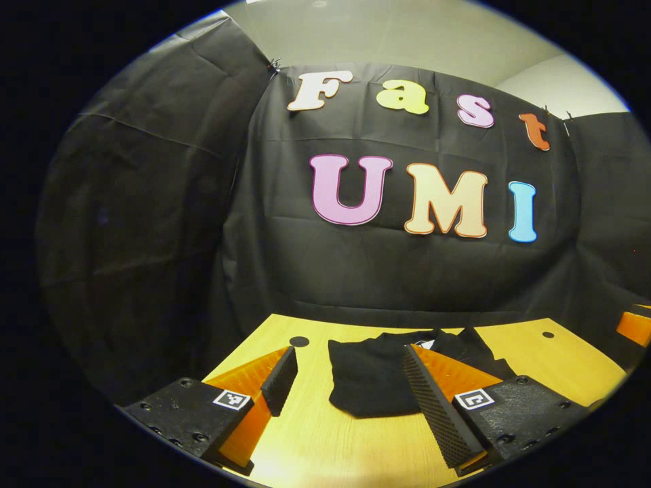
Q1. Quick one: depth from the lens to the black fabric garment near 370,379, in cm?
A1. Around 33.1 cm.

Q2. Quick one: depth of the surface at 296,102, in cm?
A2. Around 78.9 cm.

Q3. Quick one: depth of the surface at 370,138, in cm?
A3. Around 70.3 cm.

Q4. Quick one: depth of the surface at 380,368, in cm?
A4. Around 36.1 cm.

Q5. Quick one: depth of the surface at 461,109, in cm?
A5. Around 61.1 cm.

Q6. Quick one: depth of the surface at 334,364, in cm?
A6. Around 38.8 cm.

